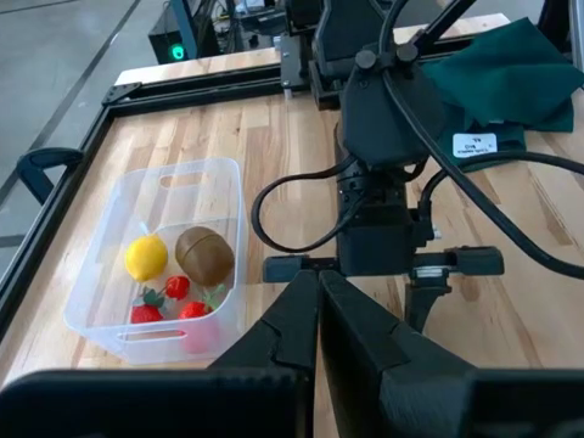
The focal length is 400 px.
[request] Is the fingertip distance to the brown fruit at (202, 251) shorter than 15 inches? Format: JSON
[reply] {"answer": true}
[request] 20 inches forward along the gripper axis — would that still leave it short of the lemon at (147, 251)? Format: JSON
[reply] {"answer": false}
[request] I'm aiming for the lemon at (147, 251): left or right from here? Format: JSON
[reply] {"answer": "left"}
